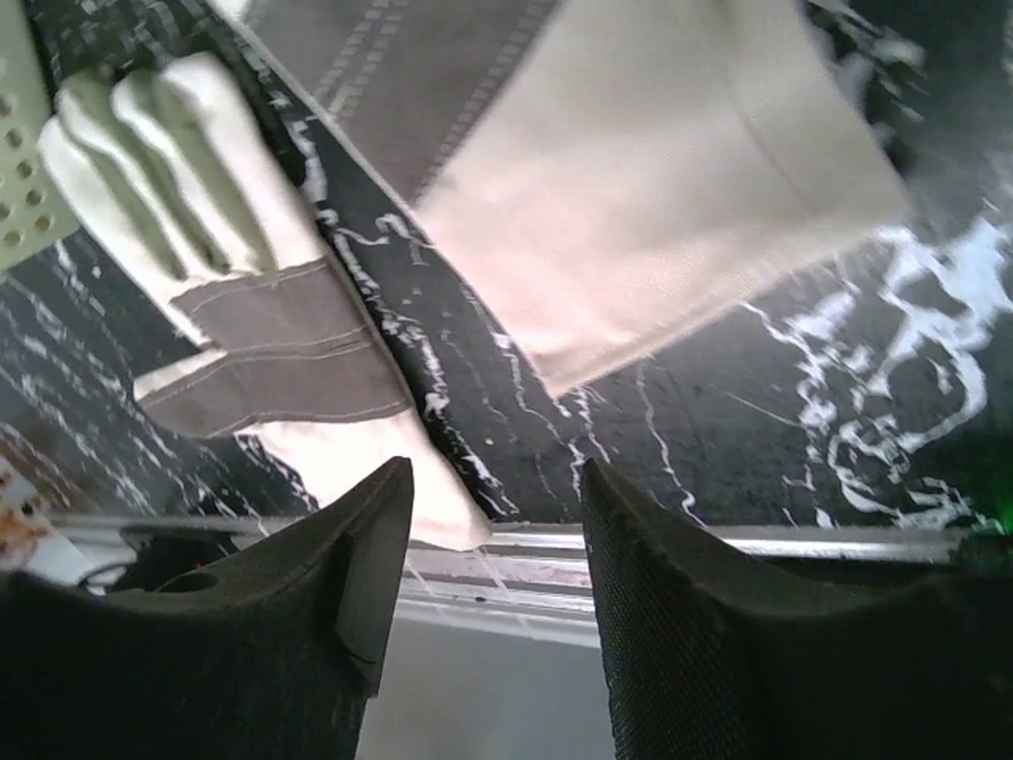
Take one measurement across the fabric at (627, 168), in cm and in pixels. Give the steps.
Physical size ≈ 12.5 cm
Opposite edges: (452, 262), (822, 64)
Size in pixels = √((822 − 452)² + (262 − 64)²) = 420 px
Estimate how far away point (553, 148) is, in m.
0.17
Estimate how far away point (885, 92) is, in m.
0.14
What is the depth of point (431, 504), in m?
0.31
